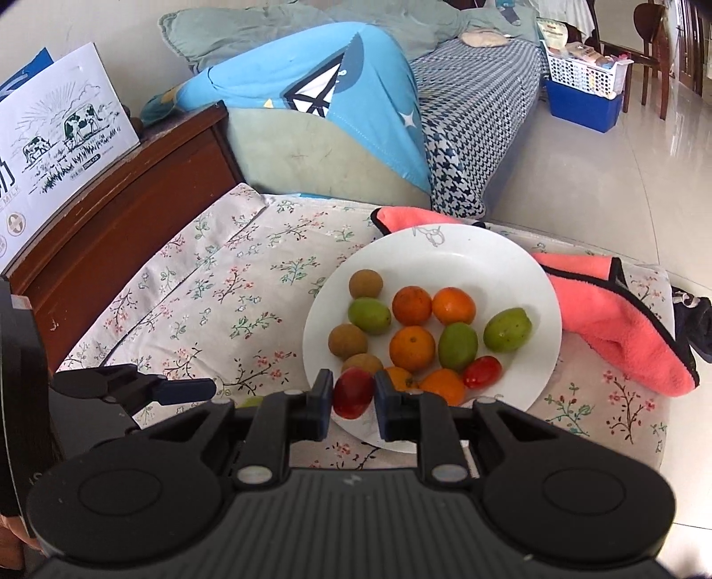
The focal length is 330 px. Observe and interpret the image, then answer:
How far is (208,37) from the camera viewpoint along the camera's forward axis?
534mm

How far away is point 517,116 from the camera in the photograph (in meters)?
0.822

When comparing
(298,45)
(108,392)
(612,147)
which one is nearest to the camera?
(108,392)

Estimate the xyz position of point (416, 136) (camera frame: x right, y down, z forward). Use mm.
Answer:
(77, -191, 351)

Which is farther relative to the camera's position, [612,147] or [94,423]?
[612,147]

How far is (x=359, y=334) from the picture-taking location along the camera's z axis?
0.810 feet

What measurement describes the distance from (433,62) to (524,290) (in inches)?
39.93

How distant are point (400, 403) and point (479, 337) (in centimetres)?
15.5

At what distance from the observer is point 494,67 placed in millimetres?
749

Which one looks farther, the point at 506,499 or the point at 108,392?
the point at 108,392

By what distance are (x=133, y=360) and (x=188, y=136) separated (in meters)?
0.318

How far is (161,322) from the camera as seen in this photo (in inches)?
14.25

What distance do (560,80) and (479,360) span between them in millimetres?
1636

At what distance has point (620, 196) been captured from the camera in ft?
2.528

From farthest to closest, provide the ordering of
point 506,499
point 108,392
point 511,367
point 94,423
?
point 511,367, point 108,392, point 94,423, point 506,499

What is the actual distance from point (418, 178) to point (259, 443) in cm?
37.7

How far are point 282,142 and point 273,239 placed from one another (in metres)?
0.146

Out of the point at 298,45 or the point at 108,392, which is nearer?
the point at 108,392

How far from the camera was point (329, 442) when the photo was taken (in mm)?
218

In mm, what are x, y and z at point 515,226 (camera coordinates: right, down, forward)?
(435, -194, 784)

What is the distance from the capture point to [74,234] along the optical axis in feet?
0.978

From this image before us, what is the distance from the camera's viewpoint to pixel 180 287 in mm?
404

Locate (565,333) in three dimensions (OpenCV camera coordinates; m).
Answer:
(0.174, 0.027, 0.228)
